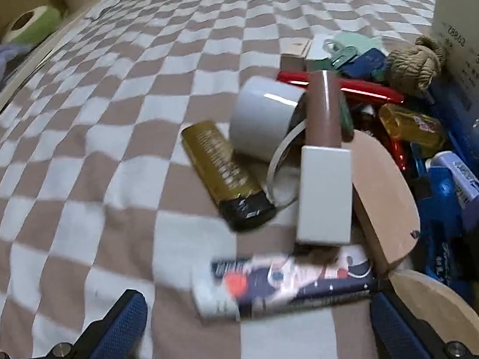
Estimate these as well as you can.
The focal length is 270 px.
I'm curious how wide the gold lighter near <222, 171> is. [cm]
Roughly 2.1 cm
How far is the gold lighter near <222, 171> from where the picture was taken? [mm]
Roughly 139 mm
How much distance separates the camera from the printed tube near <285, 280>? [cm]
Roughly 10.7 cm
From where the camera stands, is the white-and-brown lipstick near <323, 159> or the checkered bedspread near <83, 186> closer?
The white-and-brown lipstick
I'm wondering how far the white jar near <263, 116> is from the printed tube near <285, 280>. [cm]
Roughly 7.5 cm
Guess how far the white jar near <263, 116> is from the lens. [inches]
Roughly 4.8 in
